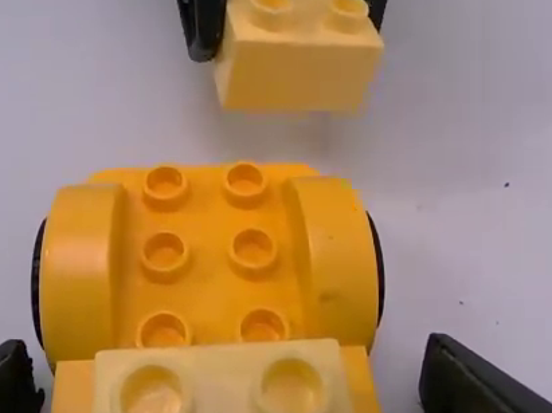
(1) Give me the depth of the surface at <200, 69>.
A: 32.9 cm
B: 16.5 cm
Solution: B: 16.5 cm
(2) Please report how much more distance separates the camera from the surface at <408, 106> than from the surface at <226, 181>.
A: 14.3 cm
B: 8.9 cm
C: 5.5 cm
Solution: C: 5.5 cm
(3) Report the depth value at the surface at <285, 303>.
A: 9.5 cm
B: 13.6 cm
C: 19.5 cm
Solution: A: 9.5 cm
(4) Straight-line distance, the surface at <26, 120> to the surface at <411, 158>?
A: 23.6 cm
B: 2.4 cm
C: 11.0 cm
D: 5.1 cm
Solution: C: 11.0 cm
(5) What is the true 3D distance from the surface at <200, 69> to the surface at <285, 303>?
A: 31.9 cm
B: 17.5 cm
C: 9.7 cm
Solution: C: 9.7 cm
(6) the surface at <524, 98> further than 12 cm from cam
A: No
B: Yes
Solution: B: Yes
